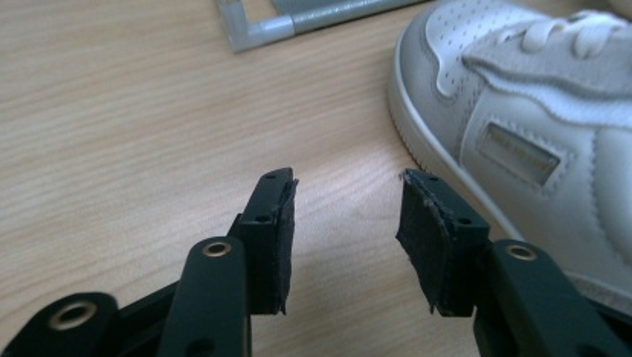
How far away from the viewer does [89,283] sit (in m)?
0.121

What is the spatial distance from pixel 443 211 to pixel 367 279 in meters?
0.052

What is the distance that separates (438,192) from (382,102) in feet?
0.277

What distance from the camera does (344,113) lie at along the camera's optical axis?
0.157 meters

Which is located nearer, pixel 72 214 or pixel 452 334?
pixel 452 334

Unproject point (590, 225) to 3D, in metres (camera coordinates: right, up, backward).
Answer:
(0.068, -0.012, -0.081)

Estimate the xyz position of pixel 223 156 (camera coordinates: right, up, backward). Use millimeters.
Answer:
(-41, 10, -147)

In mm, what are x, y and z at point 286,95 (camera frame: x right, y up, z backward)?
(-15, 41, -164)

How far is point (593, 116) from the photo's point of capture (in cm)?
8.3

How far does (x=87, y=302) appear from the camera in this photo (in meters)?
0.056

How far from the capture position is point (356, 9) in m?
0.187

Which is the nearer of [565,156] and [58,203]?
[565,156]

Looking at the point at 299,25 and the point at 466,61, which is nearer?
the point at 466,61

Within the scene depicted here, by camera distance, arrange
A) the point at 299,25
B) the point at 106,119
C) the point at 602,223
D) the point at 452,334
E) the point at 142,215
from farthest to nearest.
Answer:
the point at 299,25
the point at 106,119
the point at 142,215
the point at 452,334
the point at 602,223

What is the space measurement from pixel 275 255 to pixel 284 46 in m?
0.140

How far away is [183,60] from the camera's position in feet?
0.586

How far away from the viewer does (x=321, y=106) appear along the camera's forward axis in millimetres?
160

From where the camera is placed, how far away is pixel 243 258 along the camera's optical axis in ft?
0.216

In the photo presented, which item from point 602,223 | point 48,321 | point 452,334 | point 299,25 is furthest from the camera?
point 299,25

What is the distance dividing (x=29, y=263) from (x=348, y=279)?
0.121m

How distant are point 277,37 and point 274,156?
7.5cm

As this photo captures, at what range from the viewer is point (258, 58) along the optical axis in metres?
0.177

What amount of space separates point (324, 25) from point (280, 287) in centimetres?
15.6
